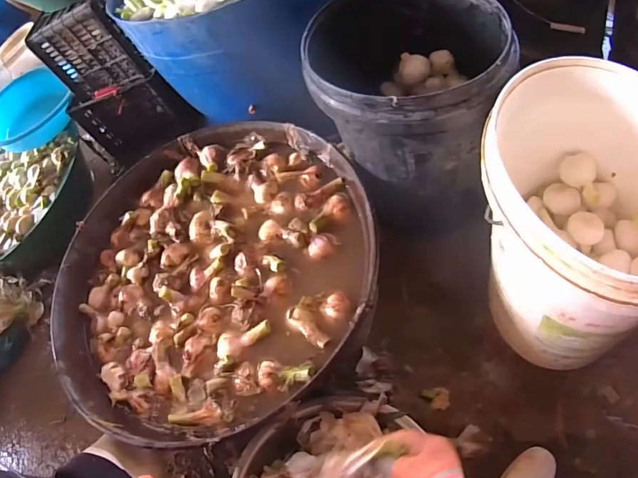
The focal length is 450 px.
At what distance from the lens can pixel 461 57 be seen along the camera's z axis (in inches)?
28.71

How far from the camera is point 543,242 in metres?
0.390

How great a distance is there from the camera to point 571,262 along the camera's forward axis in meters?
0.371

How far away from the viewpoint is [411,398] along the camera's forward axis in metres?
0.687

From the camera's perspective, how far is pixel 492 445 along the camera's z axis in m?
0.614

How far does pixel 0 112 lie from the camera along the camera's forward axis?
3.603ft

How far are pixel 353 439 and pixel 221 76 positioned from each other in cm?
67.5

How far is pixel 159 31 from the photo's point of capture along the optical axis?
0.712 meters

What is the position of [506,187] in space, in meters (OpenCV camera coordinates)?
(0.190, -0.054, 0.418)

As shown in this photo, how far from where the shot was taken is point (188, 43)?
2.352ft

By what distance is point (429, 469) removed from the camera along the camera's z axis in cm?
38.2

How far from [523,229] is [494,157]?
8.2cm

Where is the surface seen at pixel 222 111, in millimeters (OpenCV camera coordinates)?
(-205, -287, 948)

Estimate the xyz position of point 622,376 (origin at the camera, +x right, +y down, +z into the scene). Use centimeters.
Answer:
(53.2, 20.9, 60.1)
